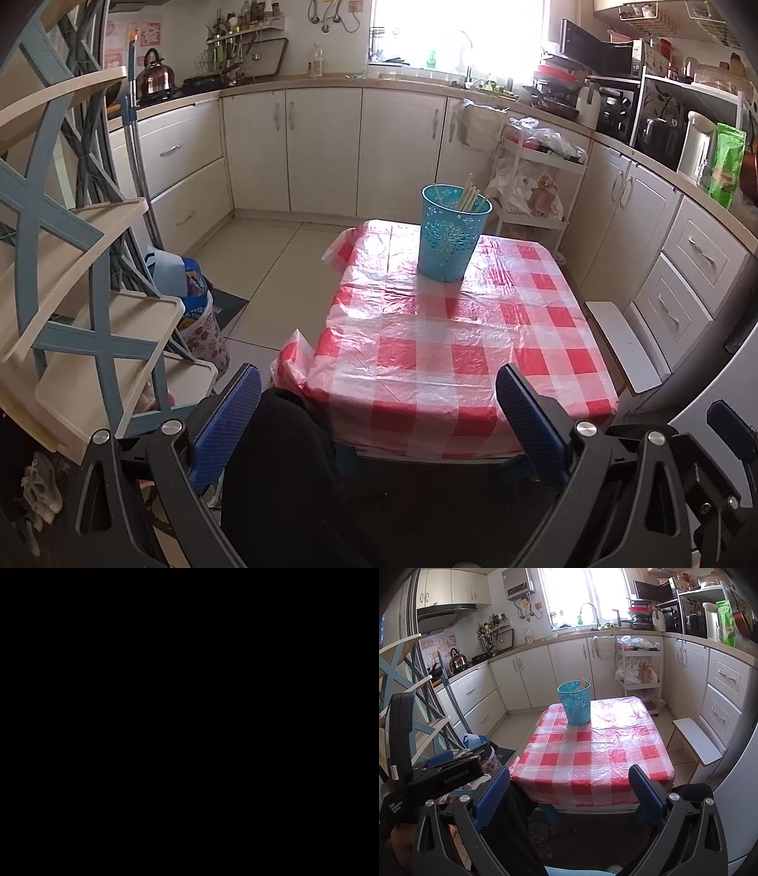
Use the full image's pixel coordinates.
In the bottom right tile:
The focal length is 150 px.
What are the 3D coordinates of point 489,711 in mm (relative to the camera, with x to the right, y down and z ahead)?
(-899, -172, 1453)

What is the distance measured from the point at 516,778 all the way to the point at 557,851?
0.477 m

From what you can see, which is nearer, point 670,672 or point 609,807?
point 609,807

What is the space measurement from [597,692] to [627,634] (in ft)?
2.198

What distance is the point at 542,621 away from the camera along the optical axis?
1.507 metres

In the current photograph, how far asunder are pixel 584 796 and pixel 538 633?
1.929m

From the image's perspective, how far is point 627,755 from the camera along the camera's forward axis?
16.89 inches

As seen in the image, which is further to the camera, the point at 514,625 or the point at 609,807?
the point at 514,625

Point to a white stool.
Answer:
[696,743]

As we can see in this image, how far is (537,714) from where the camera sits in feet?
5.476

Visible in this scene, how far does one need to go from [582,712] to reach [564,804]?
34.9cm

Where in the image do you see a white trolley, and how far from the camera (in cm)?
[640,672], 110.5 cm

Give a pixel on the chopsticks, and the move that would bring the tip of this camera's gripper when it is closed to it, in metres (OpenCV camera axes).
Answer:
(582, 683), offset (0.053, -0.219, 0.470)

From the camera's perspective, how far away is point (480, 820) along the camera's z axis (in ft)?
0.201

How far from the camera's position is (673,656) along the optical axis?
90.1 centimetres

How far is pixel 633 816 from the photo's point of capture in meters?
0.572

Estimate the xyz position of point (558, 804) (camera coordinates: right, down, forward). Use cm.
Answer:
(-3.6, 25.5, 43.5)

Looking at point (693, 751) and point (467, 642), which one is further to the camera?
point (467, 642)

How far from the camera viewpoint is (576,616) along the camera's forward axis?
1.468m

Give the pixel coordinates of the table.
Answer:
(592, 752)

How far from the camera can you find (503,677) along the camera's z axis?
1.494m
